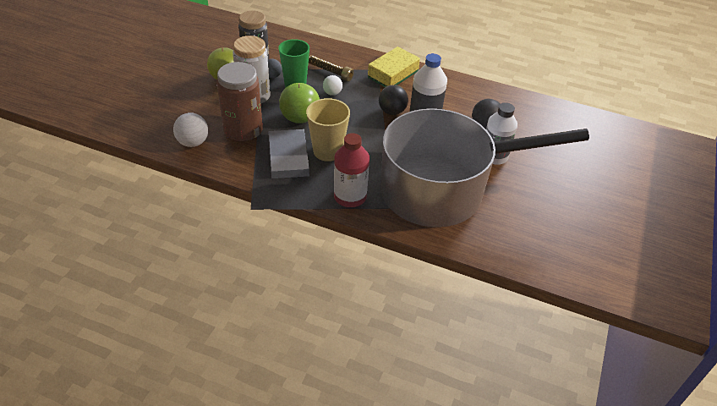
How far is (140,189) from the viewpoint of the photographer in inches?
86.68

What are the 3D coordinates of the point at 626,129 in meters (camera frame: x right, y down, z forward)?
(0.573, -0.157, 1.388)

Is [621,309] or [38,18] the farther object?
[38,18]

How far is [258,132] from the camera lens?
1.31 meters

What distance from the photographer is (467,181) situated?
1.10 meters

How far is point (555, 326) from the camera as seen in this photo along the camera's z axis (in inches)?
74.32

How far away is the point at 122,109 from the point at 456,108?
712 millimetres

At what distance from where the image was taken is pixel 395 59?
147.0 centimetres

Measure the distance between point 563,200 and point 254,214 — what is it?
46.09 inches

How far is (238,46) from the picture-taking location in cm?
131.0

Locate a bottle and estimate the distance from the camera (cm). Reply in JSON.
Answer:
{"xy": [502, 128], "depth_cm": 123.3}

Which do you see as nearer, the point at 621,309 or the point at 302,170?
the point at 621,309

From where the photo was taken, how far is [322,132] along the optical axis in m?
1.22

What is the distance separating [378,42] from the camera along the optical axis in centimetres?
288.6

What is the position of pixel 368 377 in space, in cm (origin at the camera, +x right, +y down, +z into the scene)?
(2.6, 47.1, 174.9)

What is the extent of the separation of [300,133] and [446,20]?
1.95m

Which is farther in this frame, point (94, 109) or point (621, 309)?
point (94, 109)

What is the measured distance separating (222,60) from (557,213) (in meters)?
0.76

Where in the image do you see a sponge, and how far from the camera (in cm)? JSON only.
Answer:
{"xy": [393, 67], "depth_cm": 144.9}
